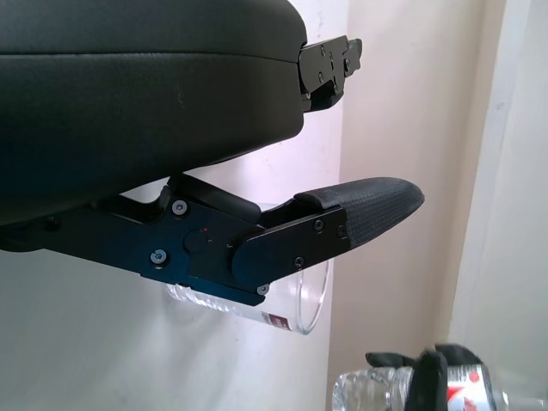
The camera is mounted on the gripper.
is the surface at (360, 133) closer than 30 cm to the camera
no
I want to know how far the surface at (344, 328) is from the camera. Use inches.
30.1
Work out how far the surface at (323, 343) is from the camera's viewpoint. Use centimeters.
59.1
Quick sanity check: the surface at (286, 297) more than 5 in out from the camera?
yes
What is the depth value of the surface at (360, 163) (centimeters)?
66.0
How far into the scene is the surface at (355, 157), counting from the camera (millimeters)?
659
